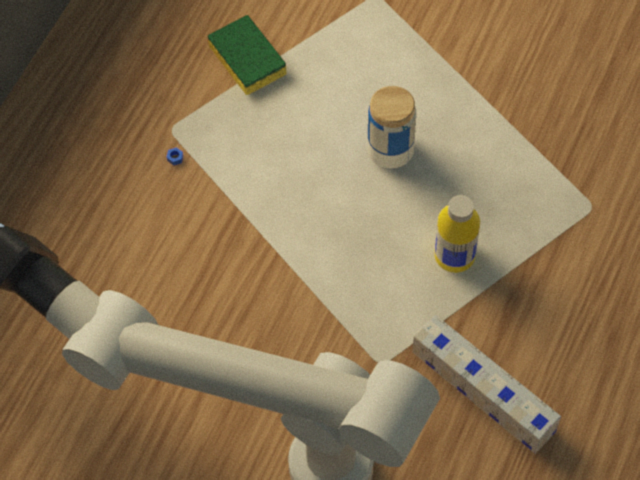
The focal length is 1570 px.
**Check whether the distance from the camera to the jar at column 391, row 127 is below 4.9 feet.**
no

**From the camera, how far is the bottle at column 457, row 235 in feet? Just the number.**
6.2

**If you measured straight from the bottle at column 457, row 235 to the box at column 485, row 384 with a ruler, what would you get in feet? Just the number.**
0.6

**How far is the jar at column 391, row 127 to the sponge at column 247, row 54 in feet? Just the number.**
0.9

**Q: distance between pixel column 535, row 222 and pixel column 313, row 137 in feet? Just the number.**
1.0

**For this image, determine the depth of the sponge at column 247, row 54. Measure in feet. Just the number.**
6.9

